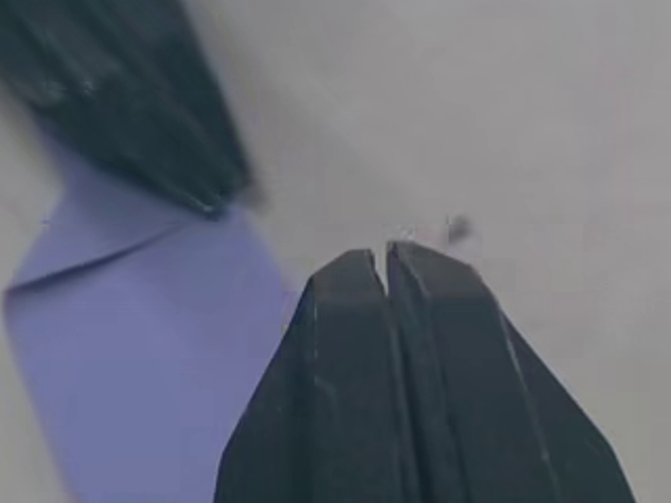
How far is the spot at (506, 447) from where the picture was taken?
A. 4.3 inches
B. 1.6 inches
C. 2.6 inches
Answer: C
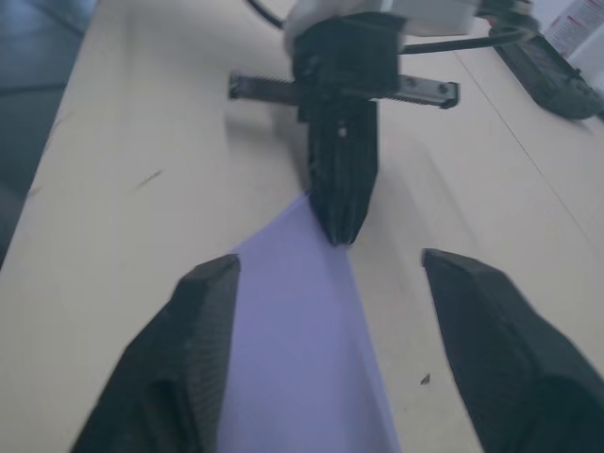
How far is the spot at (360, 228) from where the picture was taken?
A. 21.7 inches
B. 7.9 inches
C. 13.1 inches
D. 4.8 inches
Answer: B
